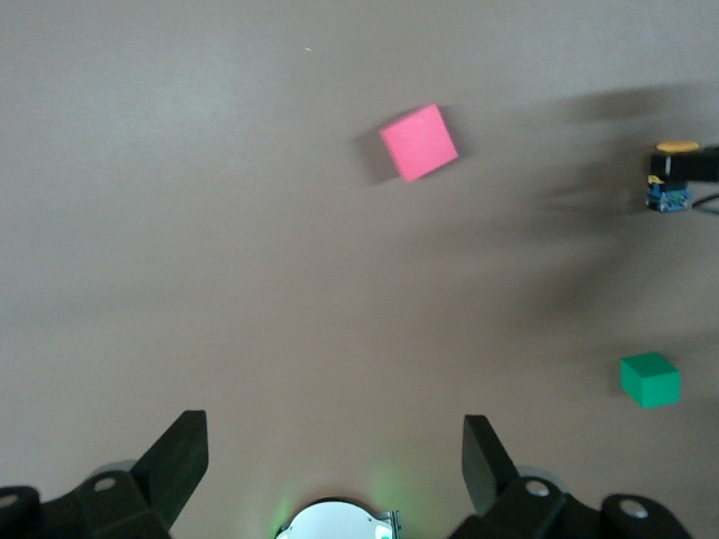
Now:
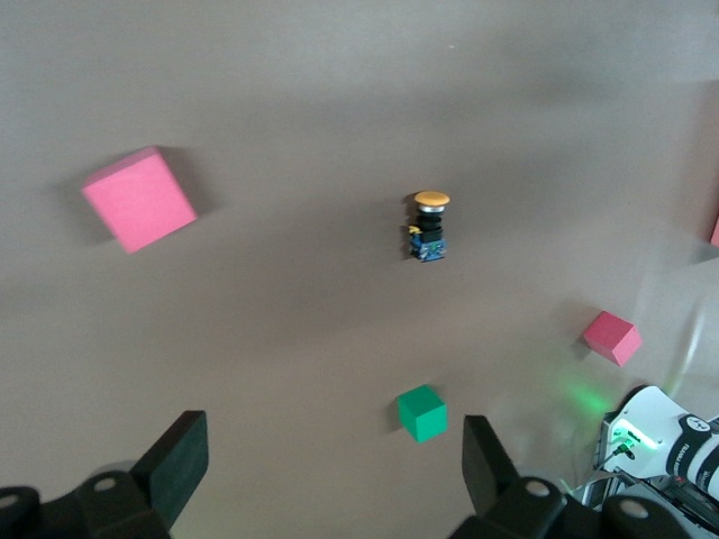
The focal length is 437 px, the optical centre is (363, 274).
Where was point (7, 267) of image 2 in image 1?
[322, 198]
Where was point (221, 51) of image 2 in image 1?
[484, 22]
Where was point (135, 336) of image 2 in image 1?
[395, 260]
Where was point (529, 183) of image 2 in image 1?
out of view
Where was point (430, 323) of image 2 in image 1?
[665, 284]
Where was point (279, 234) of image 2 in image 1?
[517, 180]
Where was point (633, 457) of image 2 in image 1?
out of view
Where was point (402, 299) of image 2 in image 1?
[634, 254]
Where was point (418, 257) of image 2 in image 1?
[656, 208]
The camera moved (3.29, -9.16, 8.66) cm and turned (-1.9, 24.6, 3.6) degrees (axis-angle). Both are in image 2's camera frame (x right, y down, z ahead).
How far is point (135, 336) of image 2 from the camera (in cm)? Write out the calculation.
Match in image 1: (395, 260)
Lens distortion: small
With the camera's turn undone = (395, 260) rotated by (1.9, -24.6, -3.6) degrees = (199, 248)
Parallax in y = 248 - 336 = -88 px
Pixels from centre = 248 - 274 = -26 px
Depth = (focal length * move down - pixels from centre * move ahead) / parallax = (437 * (-9.16) - (-26) * 8.66) / (-88) = (-4002.92 - (-225.16)) / (-88) = -3777.76 / (-88) = 42.9 cm
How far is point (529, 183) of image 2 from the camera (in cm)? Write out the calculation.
Match in image 1: out of view, so can't triangulate
Depth by eye ~ 58.8 cm
